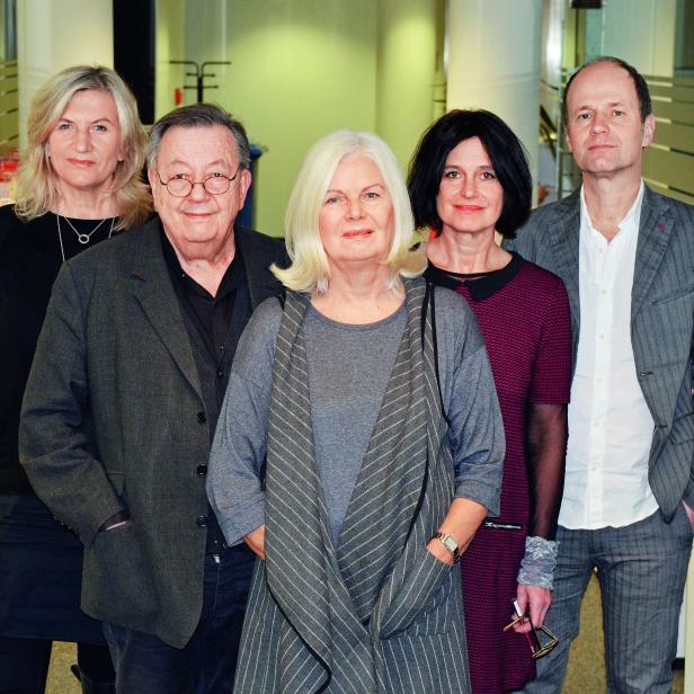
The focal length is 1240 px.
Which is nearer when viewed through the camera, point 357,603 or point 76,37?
point 357,603

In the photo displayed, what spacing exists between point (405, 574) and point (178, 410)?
581mm

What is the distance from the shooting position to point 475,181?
270cm

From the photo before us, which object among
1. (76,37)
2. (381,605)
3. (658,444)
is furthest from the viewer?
(76,37)

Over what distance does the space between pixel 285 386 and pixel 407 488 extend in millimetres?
298

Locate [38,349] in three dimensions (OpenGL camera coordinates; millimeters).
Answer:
(-649, -6, -2615)

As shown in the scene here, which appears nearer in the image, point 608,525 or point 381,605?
point 381,605

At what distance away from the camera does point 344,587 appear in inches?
91.0

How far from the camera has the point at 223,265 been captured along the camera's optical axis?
2695mm

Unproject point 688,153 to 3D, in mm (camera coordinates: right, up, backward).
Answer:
(1637, 925, -5949)

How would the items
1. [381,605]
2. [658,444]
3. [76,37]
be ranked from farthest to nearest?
[76,37]
[658,444]
[381,605]

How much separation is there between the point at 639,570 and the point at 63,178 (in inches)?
63.7

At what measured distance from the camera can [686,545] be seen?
113 inches

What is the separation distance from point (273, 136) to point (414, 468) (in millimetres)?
9494

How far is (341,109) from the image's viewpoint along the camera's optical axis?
11.8m

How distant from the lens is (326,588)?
2.30m

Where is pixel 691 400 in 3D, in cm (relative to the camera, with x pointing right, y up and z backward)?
(79, -12, -287)

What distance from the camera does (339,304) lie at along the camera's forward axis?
247cm

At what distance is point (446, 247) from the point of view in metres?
2.75

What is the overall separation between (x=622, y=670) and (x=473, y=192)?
3.81 ft

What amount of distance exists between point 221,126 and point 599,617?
9.26 ft

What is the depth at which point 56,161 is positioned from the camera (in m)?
2.93

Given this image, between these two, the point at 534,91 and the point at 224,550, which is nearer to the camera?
the point at 224,550
